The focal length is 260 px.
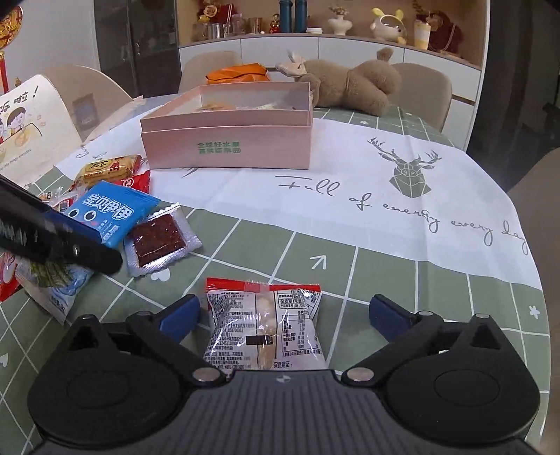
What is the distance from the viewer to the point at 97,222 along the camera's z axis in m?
0.179

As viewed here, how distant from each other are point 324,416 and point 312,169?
25.8 cm

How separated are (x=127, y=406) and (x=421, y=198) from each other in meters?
0.277

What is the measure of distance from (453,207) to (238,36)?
138.3 cm

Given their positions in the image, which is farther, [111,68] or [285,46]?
[111,68]

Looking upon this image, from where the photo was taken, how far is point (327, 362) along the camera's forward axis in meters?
0.127

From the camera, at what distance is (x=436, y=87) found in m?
0.620

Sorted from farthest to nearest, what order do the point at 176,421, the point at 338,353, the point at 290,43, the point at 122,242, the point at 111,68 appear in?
the point at 111,68 → the point at 290,43 → the point at 122,242 → the point at 338,353 → the point at 176,421

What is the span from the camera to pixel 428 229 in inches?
8.05

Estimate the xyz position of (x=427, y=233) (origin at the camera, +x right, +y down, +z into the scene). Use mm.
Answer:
(125, -4, 202)

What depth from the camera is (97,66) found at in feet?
4.248

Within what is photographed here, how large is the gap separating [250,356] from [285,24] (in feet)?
5.002

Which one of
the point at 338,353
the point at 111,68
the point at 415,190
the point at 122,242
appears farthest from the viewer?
the point at 111,68

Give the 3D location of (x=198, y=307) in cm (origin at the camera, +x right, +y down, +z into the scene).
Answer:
(-4.3, 3.5, 12.4)

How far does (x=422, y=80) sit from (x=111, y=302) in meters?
0.970

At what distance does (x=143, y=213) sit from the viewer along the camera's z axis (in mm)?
203

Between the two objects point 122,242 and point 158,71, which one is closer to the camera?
point 122,242

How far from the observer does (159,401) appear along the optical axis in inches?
1.68

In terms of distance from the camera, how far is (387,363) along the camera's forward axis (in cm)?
6.1

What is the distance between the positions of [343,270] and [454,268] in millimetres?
94

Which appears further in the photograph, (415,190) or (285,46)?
(285,46)

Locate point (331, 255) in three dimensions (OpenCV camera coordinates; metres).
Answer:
(0.035, 0.012, 0.185)

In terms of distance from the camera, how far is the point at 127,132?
1.303 ft
